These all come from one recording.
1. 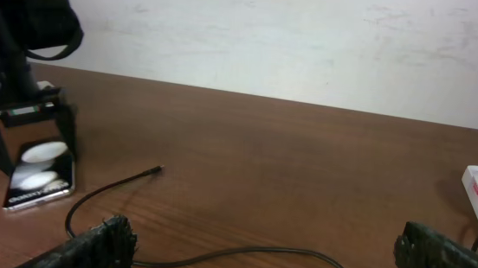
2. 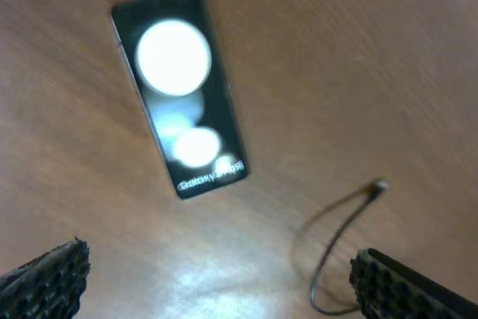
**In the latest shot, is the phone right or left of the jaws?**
left

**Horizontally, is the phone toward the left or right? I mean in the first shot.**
left

